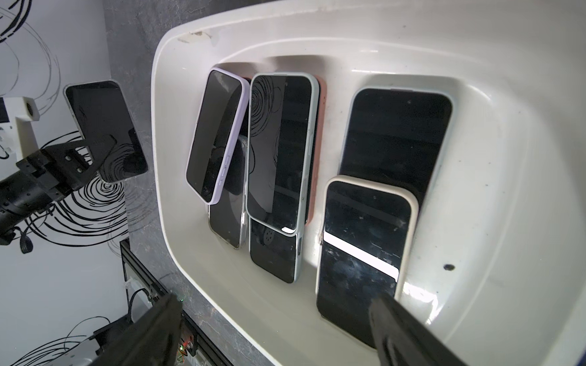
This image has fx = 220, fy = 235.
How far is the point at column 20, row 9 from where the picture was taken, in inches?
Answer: 15.9 in
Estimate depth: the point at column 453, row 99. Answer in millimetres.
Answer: 164 mm
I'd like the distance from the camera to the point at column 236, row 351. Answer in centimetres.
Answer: 41.4 cm
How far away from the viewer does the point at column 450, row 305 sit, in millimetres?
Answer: 193 mm
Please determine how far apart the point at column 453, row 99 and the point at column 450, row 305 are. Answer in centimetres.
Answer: 15.1 cm
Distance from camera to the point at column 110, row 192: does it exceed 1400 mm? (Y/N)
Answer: N
